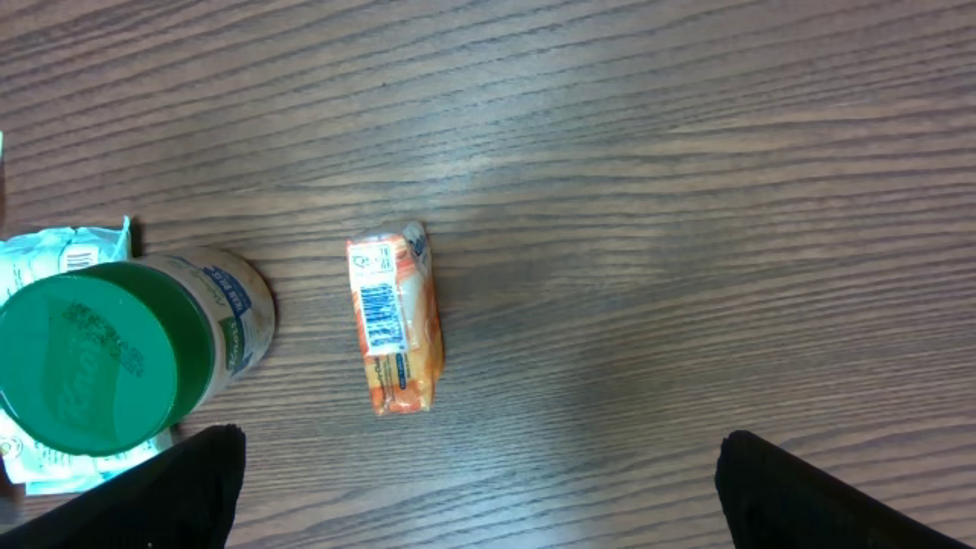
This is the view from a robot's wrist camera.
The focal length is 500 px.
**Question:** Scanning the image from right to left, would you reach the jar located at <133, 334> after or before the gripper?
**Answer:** after

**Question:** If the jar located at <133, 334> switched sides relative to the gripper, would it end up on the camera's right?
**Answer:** yes

